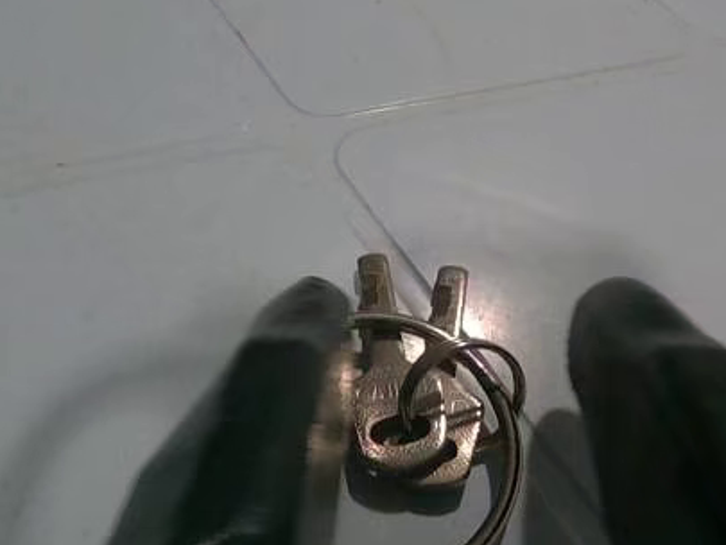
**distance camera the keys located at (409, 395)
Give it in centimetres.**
Approx. 10.8 cm.

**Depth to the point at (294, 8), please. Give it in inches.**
Approx. 6.8 in.

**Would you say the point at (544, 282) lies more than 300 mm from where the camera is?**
No.

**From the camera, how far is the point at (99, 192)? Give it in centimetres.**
Approx. 13.1 cm.

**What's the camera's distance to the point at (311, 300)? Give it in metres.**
Approx. 0.107 m.

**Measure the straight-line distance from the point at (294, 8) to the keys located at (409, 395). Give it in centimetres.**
Approx. 10.5 cm.

